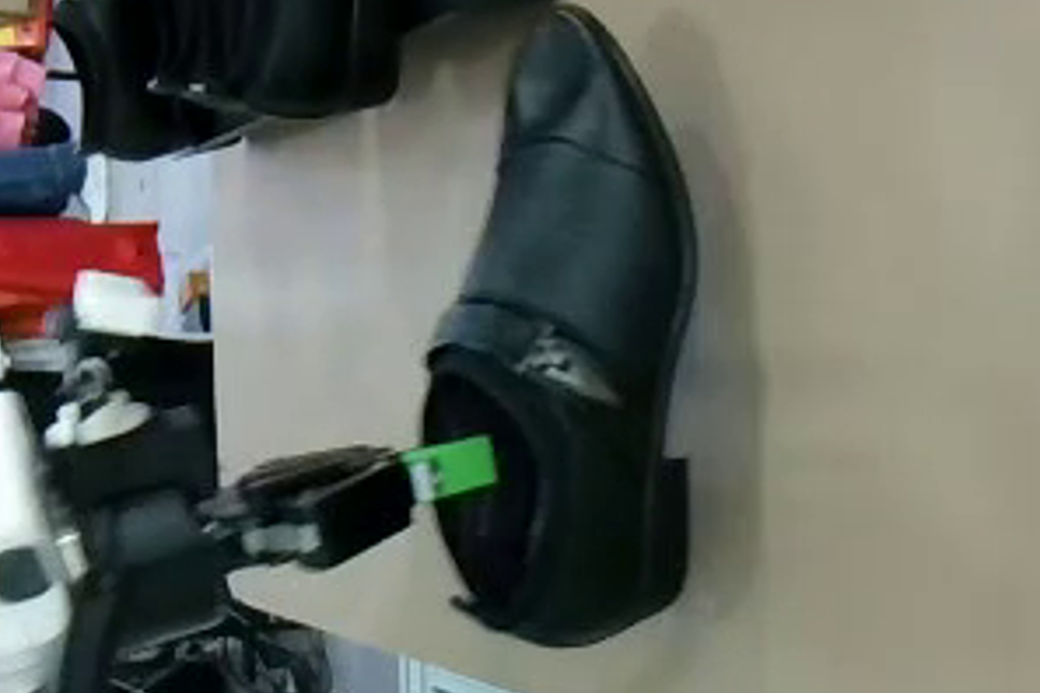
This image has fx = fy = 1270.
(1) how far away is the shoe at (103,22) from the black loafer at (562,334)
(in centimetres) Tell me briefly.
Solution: The estimated distance from the shoe at (103,22) to the black loafer at (562,334) is 38.7 cm.
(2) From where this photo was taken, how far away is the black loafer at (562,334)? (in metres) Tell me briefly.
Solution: In camera coordinates, the black loafer at (562,334) has a depth of 0.507 m.
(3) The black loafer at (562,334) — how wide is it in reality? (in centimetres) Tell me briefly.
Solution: The physical width of the black loafer at (562,334) comes out to 10.1 cm.
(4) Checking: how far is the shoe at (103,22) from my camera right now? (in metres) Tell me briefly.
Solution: The shoe at (103,22) is at a depth of 0.692 m.
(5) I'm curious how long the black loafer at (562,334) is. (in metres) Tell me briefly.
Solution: At its longest, the black loafer at (562,334) measures roughly 0.275 m.
